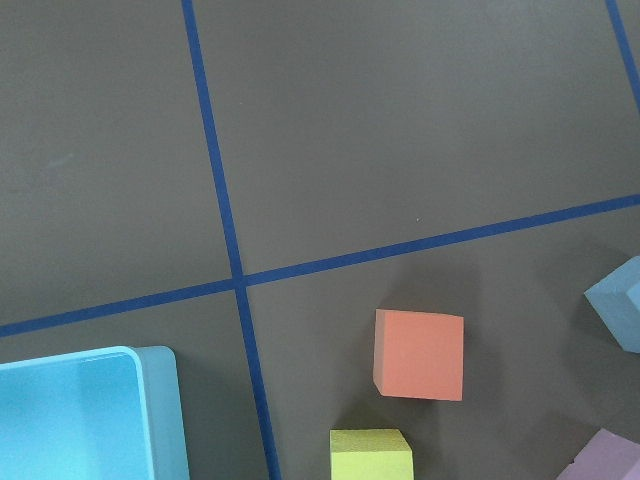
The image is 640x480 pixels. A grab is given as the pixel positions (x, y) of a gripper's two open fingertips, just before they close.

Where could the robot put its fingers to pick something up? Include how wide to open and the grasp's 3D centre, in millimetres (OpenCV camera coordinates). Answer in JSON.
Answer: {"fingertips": [[364, 346], [465, 354]], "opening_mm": 81, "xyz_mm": [77, 88, 377]}

